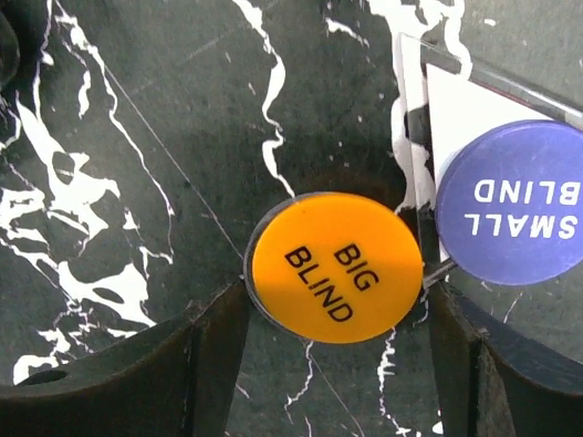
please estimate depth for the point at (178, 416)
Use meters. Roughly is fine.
0.09 m or so.
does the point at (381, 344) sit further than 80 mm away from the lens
yes
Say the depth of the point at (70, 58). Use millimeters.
Around 131 mm.
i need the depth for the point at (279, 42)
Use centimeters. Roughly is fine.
Its depth is about 12 cm.
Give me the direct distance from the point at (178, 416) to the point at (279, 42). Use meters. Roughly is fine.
It comes to 0.09 m.
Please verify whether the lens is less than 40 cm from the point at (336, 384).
yes
